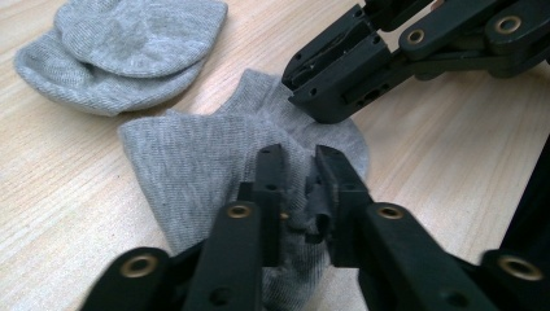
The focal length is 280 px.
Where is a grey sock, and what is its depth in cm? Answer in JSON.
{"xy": [142, 38], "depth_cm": 13.8}
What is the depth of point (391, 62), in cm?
10.2
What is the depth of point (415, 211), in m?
0.120
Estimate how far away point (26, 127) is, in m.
0.121
